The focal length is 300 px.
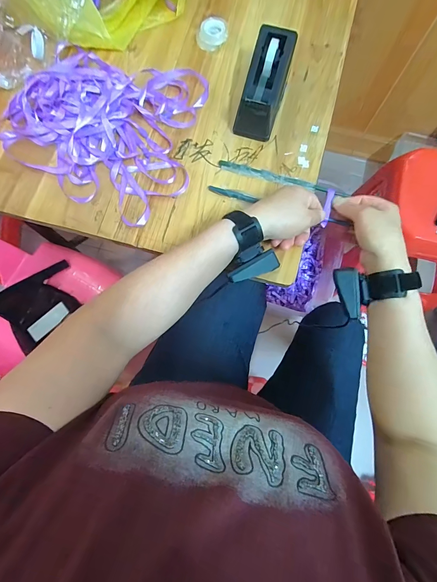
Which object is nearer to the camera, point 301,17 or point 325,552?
point 325,552

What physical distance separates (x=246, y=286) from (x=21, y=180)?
415mm

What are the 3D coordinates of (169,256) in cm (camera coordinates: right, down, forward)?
(-5.8, -4.1, 35.5)

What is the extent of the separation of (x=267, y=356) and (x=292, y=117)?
762 mm

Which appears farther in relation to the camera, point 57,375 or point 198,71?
point 198,71

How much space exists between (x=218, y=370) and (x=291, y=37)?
1.803 ft

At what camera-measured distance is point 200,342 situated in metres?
0.54

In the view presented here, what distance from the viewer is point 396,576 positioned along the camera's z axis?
0.565 ft

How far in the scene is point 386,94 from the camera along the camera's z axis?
1033mm

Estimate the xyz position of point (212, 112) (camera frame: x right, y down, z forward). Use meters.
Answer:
(-0.010, -0.294, 0.495)

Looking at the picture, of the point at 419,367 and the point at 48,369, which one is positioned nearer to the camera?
the point at 48,369

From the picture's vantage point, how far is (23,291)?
0.85 meters

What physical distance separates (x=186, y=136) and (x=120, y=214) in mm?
167

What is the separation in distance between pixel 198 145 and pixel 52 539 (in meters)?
0.49

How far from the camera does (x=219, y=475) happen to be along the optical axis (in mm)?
215

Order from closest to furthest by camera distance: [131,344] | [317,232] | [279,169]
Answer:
[131,344]
[279,169]
[317,232]

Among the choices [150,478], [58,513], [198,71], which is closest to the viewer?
[58,513]

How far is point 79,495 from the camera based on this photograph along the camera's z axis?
7.03 inches

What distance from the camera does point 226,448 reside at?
23.9cm

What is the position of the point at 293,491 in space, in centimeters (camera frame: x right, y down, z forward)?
(5.3, 14.3, 21.4)

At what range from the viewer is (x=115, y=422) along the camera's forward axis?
9.51 inches

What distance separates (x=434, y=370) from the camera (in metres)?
0.34

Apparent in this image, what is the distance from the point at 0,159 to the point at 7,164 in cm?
1.7
